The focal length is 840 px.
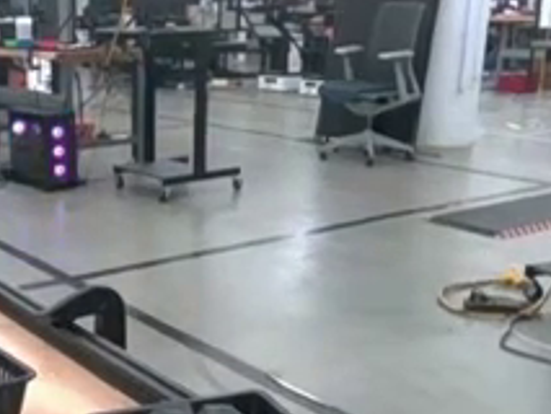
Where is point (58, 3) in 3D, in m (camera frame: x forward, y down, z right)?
(4.515, -1.105, -1.192)

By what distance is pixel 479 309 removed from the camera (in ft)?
9.77

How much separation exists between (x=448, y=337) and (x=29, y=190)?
256.7 centimetres

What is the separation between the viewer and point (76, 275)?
3050 millimetres

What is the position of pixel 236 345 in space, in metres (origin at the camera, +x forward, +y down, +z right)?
(2.580, 0.433, -0.126)

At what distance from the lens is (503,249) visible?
3.71m

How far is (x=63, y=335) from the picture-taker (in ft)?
2.20

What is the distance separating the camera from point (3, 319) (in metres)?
0.72

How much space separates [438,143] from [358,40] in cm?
74.8

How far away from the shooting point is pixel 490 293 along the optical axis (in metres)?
3.08

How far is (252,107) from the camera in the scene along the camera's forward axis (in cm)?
623.1

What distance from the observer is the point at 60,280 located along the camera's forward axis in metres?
2.97

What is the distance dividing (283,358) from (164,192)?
208.0 cm

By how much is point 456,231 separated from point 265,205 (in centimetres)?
89.2

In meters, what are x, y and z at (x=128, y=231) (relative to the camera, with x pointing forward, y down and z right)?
(3.694, 0.111, -0.669)

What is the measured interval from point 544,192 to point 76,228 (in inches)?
93.61

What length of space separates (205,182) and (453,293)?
75.48 inches

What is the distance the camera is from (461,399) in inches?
91.67
